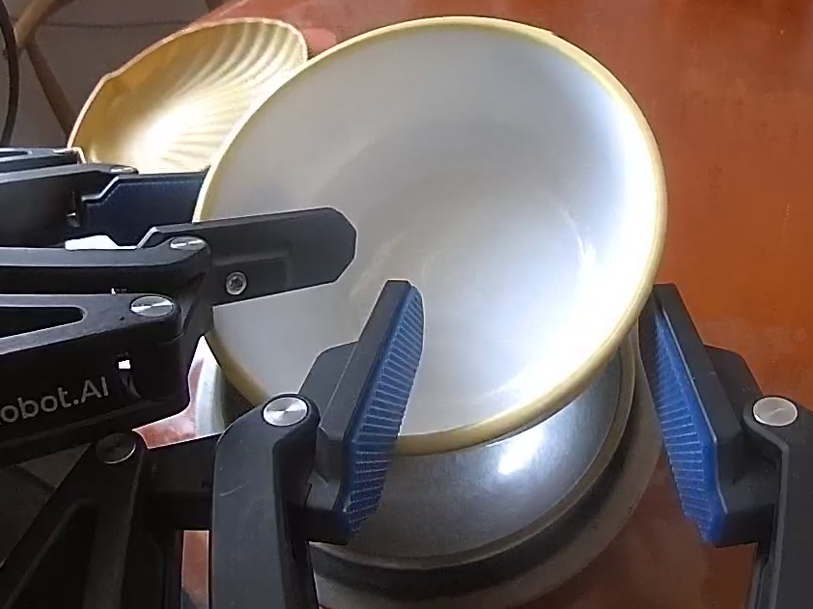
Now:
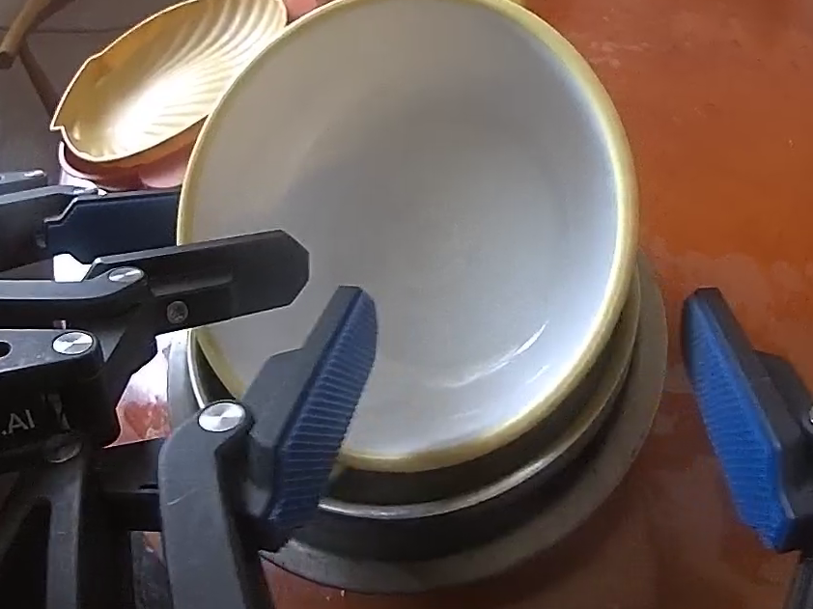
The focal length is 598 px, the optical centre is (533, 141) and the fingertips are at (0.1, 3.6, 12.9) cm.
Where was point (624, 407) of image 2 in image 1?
[625, 465]
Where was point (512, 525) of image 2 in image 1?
[512, 571]
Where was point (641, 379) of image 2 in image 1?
[642, 444]
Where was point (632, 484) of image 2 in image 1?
[627, 534]
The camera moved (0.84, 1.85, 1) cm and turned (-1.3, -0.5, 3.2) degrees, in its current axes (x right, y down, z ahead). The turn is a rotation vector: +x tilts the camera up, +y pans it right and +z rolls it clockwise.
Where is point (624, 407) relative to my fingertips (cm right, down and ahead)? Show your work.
In image 1: (625, 465)
Lens distortion: too large to triangulate
Depth ~ 13.5 cm
Right of the camera ~ 2.2 cm
Down from the camera ~ 6.5 cm
Offset = (right, down, depth) - fingertips = (2.2, 6.5, 13.5) - (0.1, 3.6, 12.9) = (2.1, 2.9, 0.6) cm
Between the fingers? no
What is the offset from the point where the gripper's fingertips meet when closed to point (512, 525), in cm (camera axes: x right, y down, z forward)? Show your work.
In image 1: (512, 571)
Lens distortion: too large to triangulate
Depth ~ 11.4 cm
Right of the camera ~ -0.5 cm
Down from the camera ~ 8.6 cm
Offset = (right, down, depth) - fingertips = (-0.5, 8.6, 11.4) - (0.1, 3.6, 12.9) = (-0.6, 5.0, -1.5) cm
Between the fingers? no
